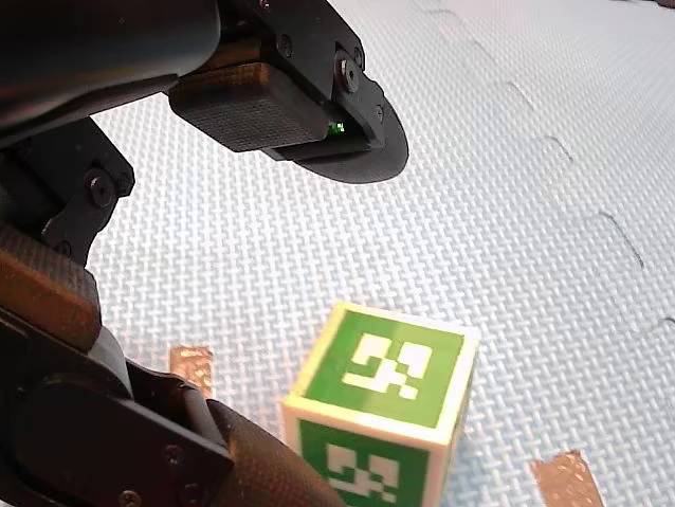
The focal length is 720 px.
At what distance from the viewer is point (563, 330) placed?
19.9 cm

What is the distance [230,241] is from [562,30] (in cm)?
27.8

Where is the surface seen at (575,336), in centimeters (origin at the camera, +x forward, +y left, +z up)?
(19.7, -6.9, -2.3)

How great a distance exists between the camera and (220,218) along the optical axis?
24.6 centimetres

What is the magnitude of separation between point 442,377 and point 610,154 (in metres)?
0.184

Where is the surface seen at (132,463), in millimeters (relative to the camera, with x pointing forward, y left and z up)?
(82, 25, -25)

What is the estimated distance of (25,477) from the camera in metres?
0.076

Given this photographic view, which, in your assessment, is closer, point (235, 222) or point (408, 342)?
point (408, 342)

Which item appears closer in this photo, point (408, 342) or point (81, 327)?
point (81, 327)

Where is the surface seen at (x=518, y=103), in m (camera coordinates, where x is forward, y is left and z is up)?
(0.313, -0.084, 0.069)

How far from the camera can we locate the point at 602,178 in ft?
0.865

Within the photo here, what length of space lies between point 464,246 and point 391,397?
10.7 cm

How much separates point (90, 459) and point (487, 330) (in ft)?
0.460

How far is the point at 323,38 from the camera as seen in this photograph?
124 mm

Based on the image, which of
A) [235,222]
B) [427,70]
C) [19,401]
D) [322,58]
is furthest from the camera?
[427,70]

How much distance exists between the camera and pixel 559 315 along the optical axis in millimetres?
204

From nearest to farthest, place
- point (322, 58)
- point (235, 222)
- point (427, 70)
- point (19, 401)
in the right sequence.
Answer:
point (19, 401) → point (322, 58) → point (235, 222) → point (427, 70)

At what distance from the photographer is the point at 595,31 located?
0.407 meters

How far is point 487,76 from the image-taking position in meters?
0.336

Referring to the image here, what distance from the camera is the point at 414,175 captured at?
0.868ft

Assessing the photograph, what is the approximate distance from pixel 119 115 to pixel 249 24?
0.734 feet

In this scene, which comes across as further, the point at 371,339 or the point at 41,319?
the point at 371,339

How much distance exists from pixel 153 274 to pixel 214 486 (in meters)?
0.143
